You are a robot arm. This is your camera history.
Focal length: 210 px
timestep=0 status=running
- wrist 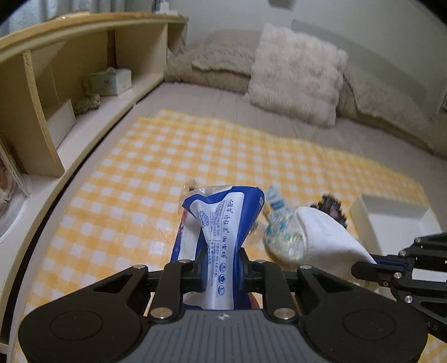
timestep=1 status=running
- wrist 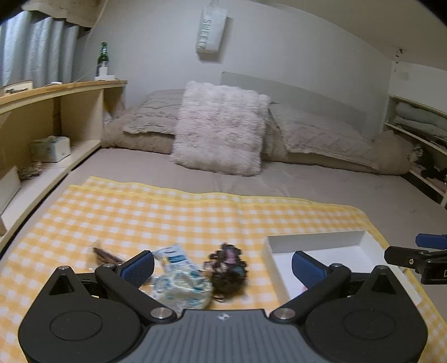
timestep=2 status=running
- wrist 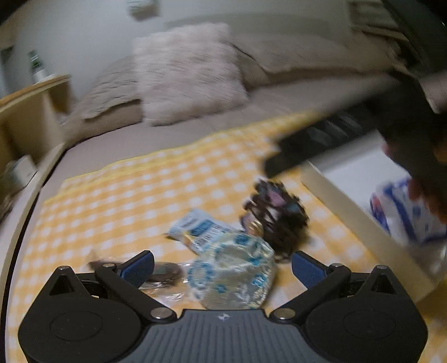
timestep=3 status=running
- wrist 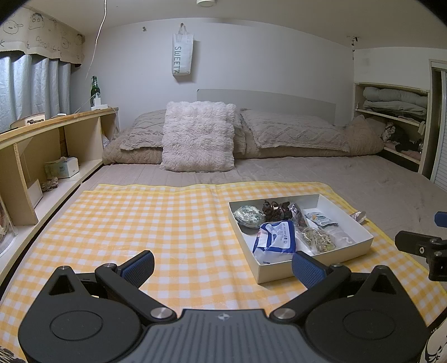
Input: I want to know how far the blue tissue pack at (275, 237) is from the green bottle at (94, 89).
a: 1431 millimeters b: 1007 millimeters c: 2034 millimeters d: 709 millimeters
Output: a
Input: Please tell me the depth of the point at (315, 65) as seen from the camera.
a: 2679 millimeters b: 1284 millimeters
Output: b
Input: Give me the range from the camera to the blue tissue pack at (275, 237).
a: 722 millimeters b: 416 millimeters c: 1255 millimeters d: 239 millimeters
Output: b
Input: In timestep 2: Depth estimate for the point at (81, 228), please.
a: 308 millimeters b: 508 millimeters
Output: a
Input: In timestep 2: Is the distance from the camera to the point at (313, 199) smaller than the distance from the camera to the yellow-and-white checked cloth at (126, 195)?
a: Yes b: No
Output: a
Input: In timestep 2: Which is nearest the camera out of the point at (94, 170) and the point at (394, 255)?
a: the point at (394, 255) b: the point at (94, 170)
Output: a
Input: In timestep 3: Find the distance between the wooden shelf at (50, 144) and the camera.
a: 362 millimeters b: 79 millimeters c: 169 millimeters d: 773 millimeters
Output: d
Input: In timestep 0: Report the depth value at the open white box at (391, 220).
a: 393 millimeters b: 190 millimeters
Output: a
